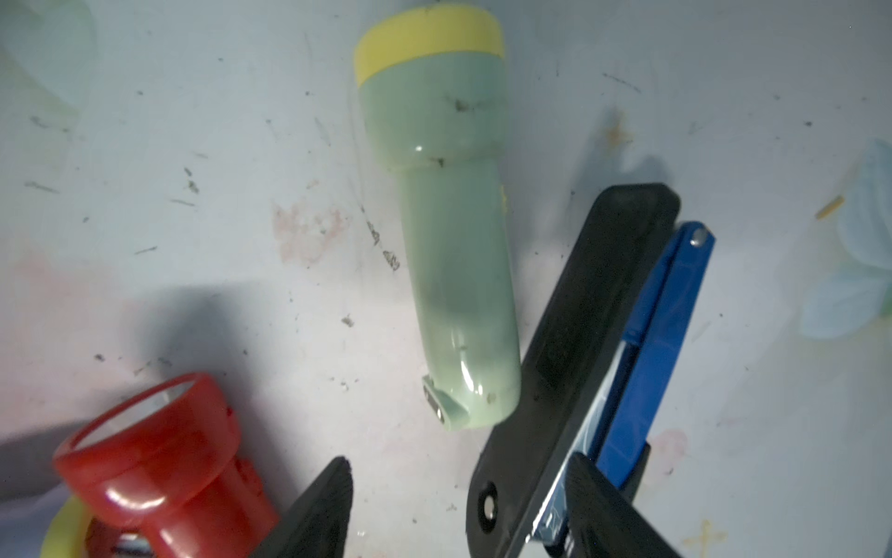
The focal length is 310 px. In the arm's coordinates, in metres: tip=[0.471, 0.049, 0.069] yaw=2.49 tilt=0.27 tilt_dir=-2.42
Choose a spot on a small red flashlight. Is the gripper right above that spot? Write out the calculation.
Small red flashlight: pixel (150, 463)
Spot straight below the gripper: (448, 427)
Gap right in the image ≈ -0.101 m
Gap up in the image ≈ -0.006 m
Image right, in the arm's axes = (cos(yaw), sin(yaw)) = (cos(2.49), sin(2.49)) = (-0.795, 0.606)
Image up, in the arm's axes = (-sin(yaw), cos(yaw)) = (-0.606, -0.795)
Move = gap right × image right + gap up × image up = -0.101 × (-0.795, 0.606) + (-0.006) × (-0.606, -0.795) = (0.084, -0.056) m
New position = tip + move = (0.471, 0.049) + (0.084, -0.056) = (0.555, -0.007) m
Length of the move = √(0.084² + (-0.056)²) = 0.101 m
Lined up (within 0.02 m)? 0.101 ≥ 0.02, so no
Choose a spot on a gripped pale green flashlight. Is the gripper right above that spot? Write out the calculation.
Gripped pale green flashlight: pixel (429, 63)
Spot straight below the gripper: (448, 427)
Gap right in the image ≈ -0.007 m
Gap up in the image ≈ 0.107 m
Image right, in the arm's axes = (cos(yaw), sin(yaw)) = (cos(2.49), sin(2.49)) = (-0.795, 0.606)
Image up, in the arm's axes = (-sin(yaw), cos(yaw)) = (-0.606, -0.795)
Move = gap right × image right + gap up × image up = -0.007 × (-0.795, 0.606) + 0.107 × (-0.606, -0.795) = (-0.059, -0.089) m
New position = tip + move = (0.471, 0.049) + (-0.059, -0.089) = (0.412, -0.040) m
Length of the move = √((-0.059)² + (-0.089)²) = 0.107 m
Lined up (within 0.02 m)? 0.107 ≥ 0.02, so no
